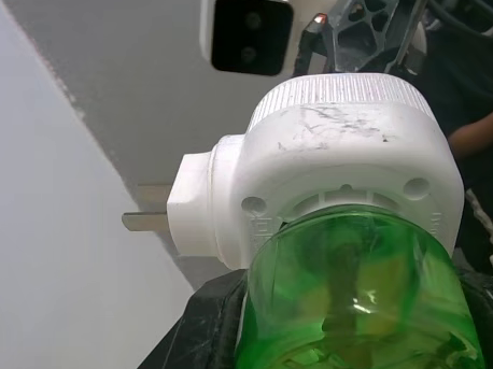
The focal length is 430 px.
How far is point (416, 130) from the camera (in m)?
0.086
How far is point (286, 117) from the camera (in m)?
0.087
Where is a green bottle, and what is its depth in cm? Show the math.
Pixel: (358, 353)
Opposite edges: (242, 325), (473, 325)
Size in the image = 473 − 242 = 231 px
True size ≈ 3.8 cm
Depth = focal length × true size ÷ size in the image = 430 × 3.8 ÷ 231 = 7.1 cm
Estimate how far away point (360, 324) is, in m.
0.064
